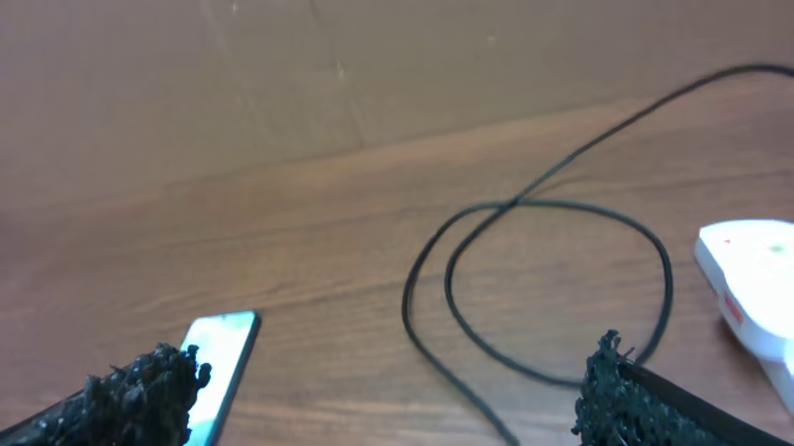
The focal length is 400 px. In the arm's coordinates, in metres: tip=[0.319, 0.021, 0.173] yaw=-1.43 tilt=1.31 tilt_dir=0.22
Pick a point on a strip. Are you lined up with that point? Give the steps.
Strip: pixel (753, 278)
Where the gripper would land if lowered straight down: below the image
Gap right in the image ≈ 0.173 m
Gap up in the image ≈ 0.102 m
Image right, in the arm's axes = (cos(yaw), sin(yaw)) = (cos(-1.43), sin(-1.43)) = (0.140, -0.990)
Image up, in the arm's axes = (-sin(yaw), cos(yaw)) = (0.990, 0.140)
Move = gap right × image right + gap up × image up = 0.173 × (0.140, -0.990) + 0.102 × (0.990, 0.140) = (0.125, -0.157) m
New position = tip + move = (0.319, 0.021) + (0.125, -0.157) = (0.444, -0.136) m
Length of the move = √(0.125² + (-0.157)²) = 0.201 m
Lined up (within 0.02 m)? 0.201 ≥ 0.02, so no
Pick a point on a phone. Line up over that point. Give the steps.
Phone: pixel (222, 353)
Where the gripper would land if lowered straight down: below the image
Gap right in the image ≈ -0.208 m
Gap up in the image ≈ 0.144 m
Image right, in the arm's axes = (cos(yaw), sin(yaw)) = (cos(-1.43), sin(-1.43)) = (0.140, -0.990)
Image up, in the arm's axes = (-sin(yaw), cos(yaw)) = (0.990, 0.140)
Move = gap right × image right + gap up × image up = -0.208 × (0.140, -0.990) + 0.144 × (0.990, 0.140) = (0.113, 0.226) m
New position = tip + move = (0.319, 0.021) + (0.113, 0.226) = (0.432, 0.247) m
Length of the move = √(0.113² + 0.226²) = 0.253 m
Lined up already (within 0.02 m)? 0.253 ≥ 0.02, so no
